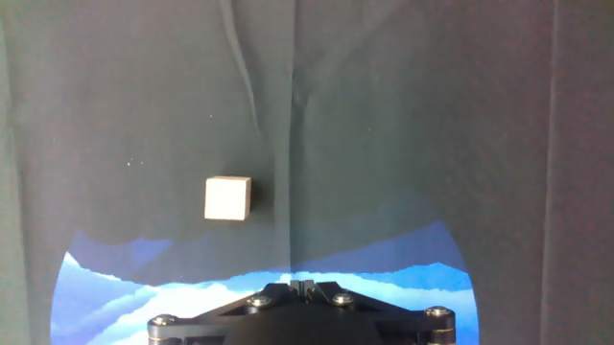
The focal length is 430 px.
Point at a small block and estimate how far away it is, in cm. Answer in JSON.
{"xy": [226, 188], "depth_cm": 32.5}
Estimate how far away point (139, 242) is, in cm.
35.8
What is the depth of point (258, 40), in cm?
34.5
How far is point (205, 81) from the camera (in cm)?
34.8
